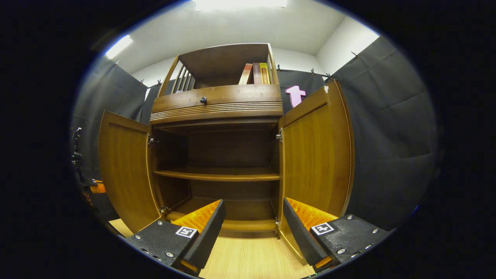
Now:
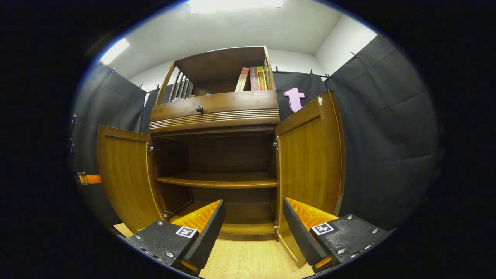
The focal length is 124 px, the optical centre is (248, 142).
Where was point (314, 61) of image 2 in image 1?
[316, 61]
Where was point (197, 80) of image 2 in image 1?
[199, 76]
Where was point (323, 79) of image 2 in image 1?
[324, 78]
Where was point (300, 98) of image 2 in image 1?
[301, 96]
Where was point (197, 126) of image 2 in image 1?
[200, 116]
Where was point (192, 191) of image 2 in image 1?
[191, 186]
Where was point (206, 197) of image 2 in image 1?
[205, 194]
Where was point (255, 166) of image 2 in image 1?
[255, 162]
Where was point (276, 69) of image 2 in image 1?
[278, 67]
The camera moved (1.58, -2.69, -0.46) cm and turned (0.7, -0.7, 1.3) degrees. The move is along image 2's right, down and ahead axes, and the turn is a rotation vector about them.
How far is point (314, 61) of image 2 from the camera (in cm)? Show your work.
Same point in image 1: (316, 61)
Lens distortion: too large to triangulate
Estimated depth: about 164.1 cm
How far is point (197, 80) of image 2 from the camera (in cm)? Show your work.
Same point in image 1: (199, 76)
Lens distortion: too large to triangulate
Estimated depth: about 87.1 cm
